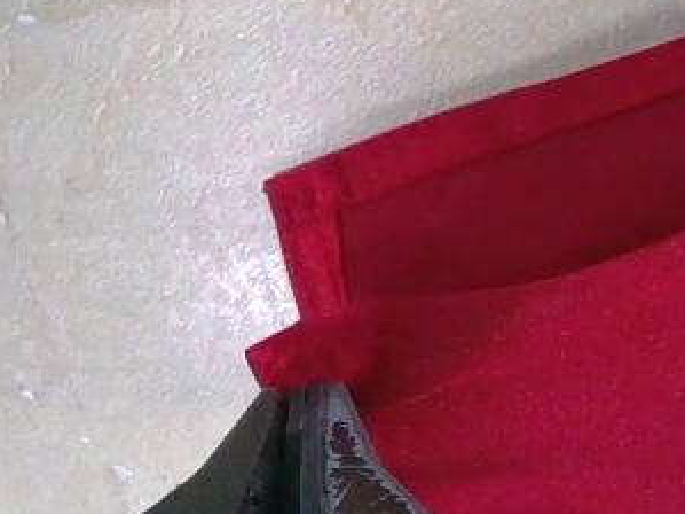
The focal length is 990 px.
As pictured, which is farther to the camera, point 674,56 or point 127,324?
point 127,324

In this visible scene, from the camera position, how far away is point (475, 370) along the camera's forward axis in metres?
0.178

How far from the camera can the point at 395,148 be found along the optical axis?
6.84 inches

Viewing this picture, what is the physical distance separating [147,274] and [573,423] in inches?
3.30

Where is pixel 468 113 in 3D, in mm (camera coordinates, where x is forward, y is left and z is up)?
(170, -22, 25)

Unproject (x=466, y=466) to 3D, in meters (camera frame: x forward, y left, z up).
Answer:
(0.181, -0.023, -0.038)

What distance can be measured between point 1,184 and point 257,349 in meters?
0.059

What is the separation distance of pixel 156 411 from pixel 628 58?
10.9cm

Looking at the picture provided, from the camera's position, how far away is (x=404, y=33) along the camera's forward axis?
6.74 inches

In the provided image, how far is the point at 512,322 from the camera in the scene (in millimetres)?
175

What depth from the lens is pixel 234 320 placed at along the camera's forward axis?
0.613 feet

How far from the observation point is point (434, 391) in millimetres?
180

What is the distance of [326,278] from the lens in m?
0.181

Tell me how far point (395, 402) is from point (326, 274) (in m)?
0.027

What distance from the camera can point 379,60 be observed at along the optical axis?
17.3cm

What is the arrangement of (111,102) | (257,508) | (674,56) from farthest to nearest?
(111,102) > (674,56) > (257,508)

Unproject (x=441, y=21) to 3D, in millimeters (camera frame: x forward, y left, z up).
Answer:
(170, -17, 41)

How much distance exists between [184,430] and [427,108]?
0.255 ft

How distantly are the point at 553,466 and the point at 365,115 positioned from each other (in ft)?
0.236

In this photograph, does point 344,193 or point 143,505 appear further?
point 143,505

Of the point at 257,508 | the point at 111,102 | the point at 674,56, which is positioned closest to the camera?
the point at 257,508

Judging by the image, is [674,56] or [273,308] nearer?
[674,56]

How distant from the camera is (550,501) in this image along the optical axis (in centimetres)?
18.1
